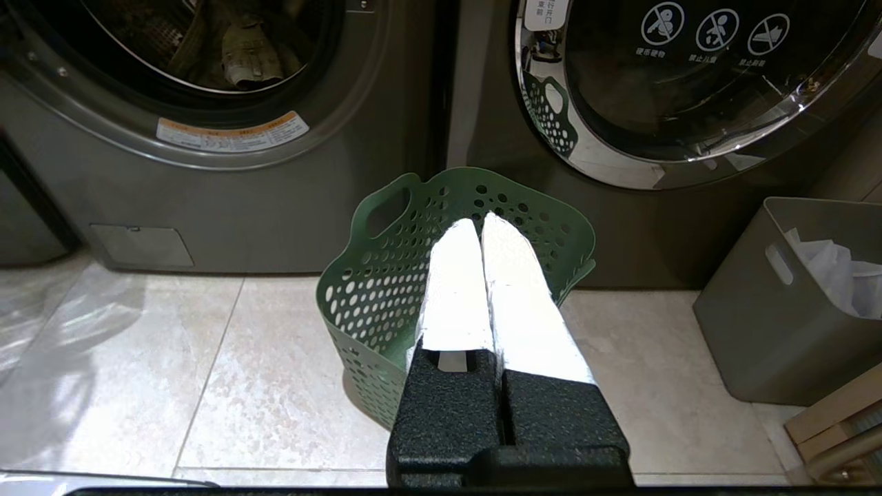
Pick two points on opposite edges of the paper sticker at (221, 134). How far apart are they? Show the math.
True size ≈ 24.3 cm
Edges: (157, 137), (308, 130)
Apparent size = sqrt((308 - 157)^2 + (137 - 130)^2) = 151 px
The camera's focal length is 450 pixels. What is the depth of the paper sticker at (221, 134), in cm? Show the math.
Depth = focal length * true size / apparent size = 450 * 24.3 / 151 = 72.4 cm
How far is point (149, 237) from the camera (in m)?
0.840
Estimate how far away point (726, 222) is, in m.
0.831
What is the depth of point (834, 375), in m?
0.745
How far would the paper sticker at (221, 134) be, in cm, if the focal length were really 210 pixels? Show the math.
Depth = focal length * true size / apparent size = 210 * 24.3 / 151 = 33.8 cm
